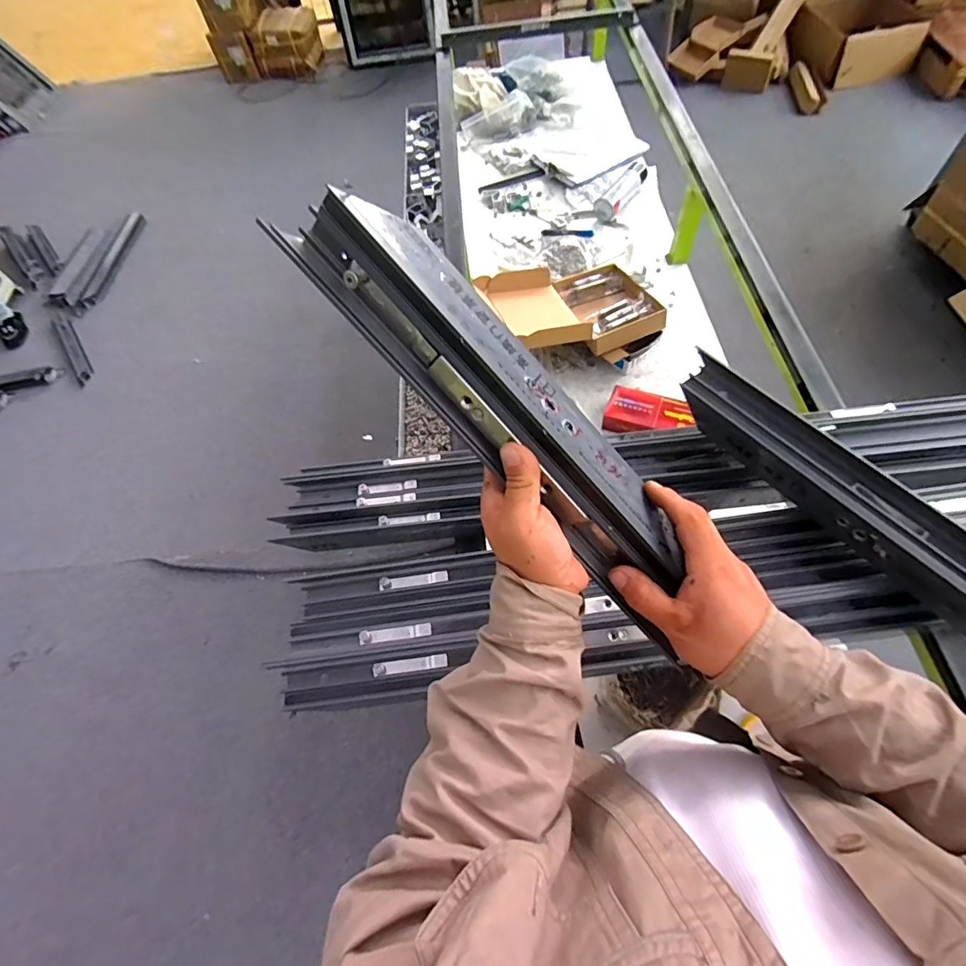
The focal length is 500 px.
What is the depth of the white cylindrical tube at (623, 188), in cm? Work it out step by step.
Edge pixels: (596, 218), (647, 167)
Real size ≈ 20.6 cm
Apparent size = √((647 − 596)² + (218 − 167)²) = 72 px
Distance = focal length × real size / apparent size = 500 × 20.6 / 72 = 143.1 cm
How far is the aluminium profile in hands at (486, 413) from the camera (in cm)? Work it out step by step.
Edge pixels: (262, 221), (675, 657)
Real size ≈ 44.7 cm
Apparent size = √((675 − 262)² + (657 − 221)²) = 601 px
Distance = focal length × real size / apparent size = 500 × 44.7 / 601 = 37.2 cm
